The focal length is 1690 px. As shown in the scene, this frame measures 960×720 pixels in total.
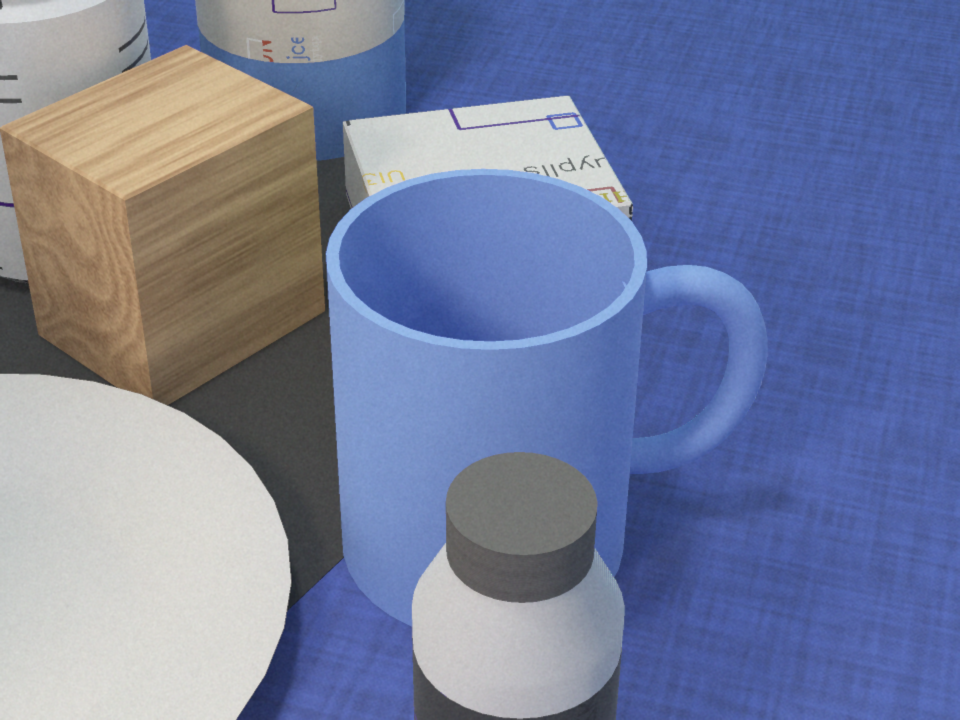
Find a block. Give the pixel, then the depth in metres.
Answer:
(168,221), 0.473 metres

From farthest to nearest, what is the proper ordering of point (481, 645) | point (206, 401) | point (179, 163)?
point (206, 401) > point (179, 163) > point (481, 645)

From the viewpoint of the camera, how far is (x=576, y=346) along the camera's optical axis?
38.2 cm

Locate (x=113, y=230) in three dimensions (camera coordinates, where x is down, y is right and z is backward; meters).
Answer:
(-0.036, -0.102, -0.469)

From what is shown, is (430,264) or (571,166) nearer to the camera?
(430,264)

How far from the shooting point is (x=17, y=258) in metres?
0.542

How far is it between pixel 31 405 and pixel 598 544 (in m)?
0.171

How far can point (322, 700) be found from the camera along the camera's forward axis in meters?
0.417

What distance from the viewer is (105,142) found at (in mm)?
479

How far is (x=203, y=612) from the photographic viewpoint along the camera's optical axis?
424mm

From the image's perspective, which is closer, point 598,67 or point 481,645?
point 481,645

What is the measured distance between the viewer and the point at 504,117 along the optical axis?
0.583 metres

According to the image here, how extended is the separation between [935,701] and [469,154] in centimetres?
24.1

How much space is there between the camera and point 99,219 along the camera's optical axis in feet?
1.546

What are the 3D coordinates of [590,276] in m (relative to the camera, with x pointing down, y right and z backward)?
(-0.022, 0.029, -0.437)

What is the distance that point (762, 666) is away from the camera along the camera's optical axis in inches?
16.81

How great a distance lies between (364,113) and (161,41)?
12.4 cm

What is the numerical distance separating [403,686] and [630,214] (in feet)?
0.622
